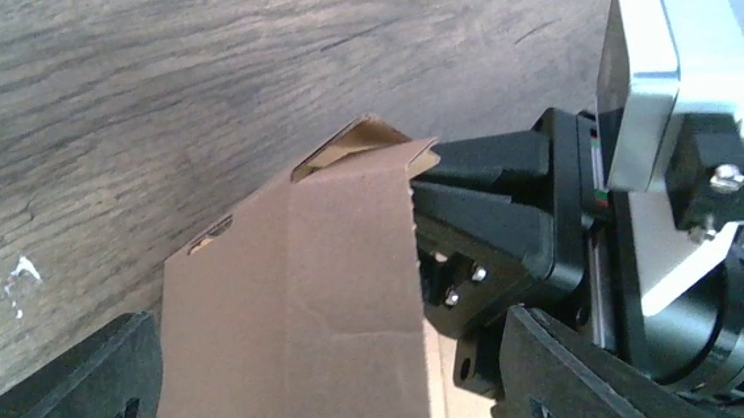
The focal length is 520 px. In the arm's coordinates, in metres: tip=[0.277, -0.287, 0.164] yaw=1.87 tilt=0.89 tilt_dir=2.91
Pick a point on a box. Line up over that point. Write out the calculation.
Box: pixel (304, 359)
Going straight down, the gripper lands at: (140, 327)
Offset right in the image ≈ 0.008 m
Offset up in the image ≈ -0.005 m
Image right, in the arm's axes = (cos(yaw), sin(yaw)) = (cos(1.87), sin(1.87)) = (-0.295, 0.956)
Image up, in the arm's axes = (-sin(yaw), cos(yaw)) = (-0.956, -0.295)
Move = offset right × image right + offset up × image up = 0.008 × (-0.295, 0.956) + (-0.005) × (-0.956, -0.295) = (0.002, 0.009) m
New position = tip + move = (0.277, -0.287) + (0.002, 0.009) = (0.279, -0.278) m
Distance to move = √(0.002² + 0.009²) = 0.009 m
Already lined up (within 0.02 m)? 0.009 < 0.02, so yes
